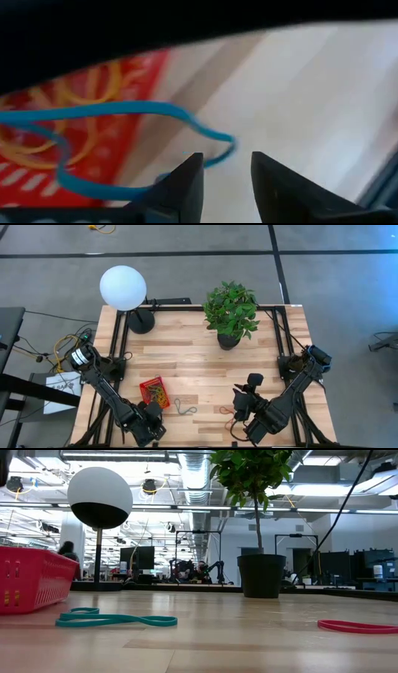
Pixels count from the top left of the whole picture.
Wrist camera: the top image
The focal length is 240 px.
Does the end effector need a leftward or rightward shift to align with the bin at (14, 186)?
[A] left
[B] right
[A]
